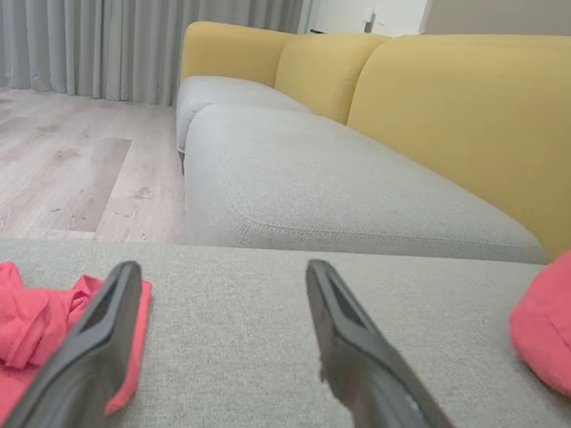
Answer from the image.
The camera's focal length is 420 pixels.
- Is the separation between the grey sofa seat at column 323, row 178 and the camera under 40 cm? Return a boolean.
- False
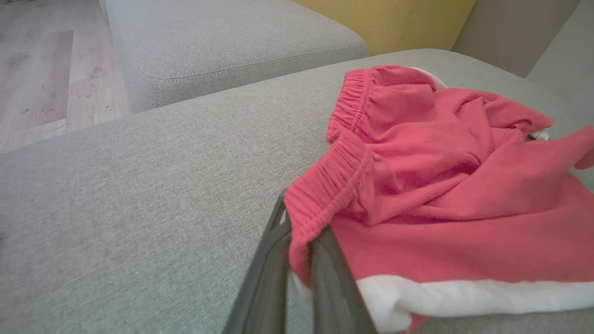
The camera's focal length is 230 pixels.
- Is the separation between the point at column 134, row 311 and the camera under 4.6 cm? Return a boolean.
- False
